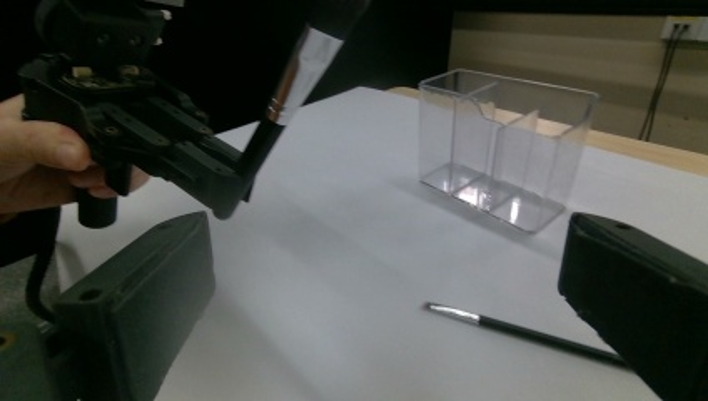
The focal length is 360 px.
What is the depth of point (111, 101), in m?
0.199
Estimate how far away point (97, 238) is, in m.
0.335
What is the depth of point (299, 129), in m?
0.521
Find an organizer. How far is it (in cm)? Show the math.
Location: (510, 151)
Edge pixels: (420, 120), (577, 167)
Size in pixels = √((577 − 420)² + (167 − 120)²) = 164 px
Real size ≈ 13.2 cm
Depth = focal length × real size ÷ size in pixels = 360 × 13.2 ÷ 164 = 29.0 cm
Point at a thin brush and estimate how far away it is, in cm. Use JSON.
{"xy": [526, 333], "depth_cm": 21.5}
